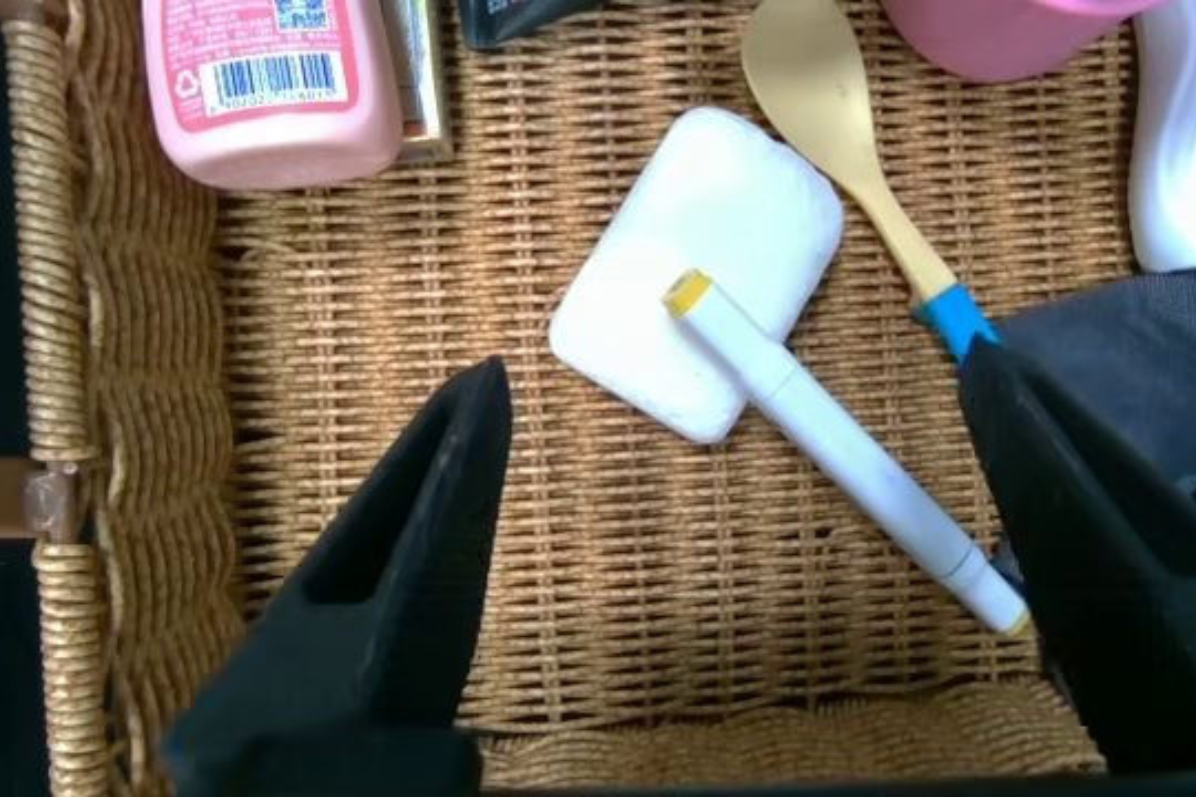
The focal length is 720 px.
Input: Tell me if the white marker would slide into a 0.03 meters opening without touching the sides. Format: JSON
Output: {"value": true}
Input: Which of the pink bottle and the white marker is at the greater distance from the camera? Format: JSON
Output: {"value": "white marker"}
Input: Depth to the wooden spoon, please. Use metres. Roughly is fine. Format: JSON
Output: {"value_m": 0.22}
Input: I want to know how far the white soap bar is from the camera. Use metres. Roughly is fine. Format: JSON
Output: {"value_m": 0.20}
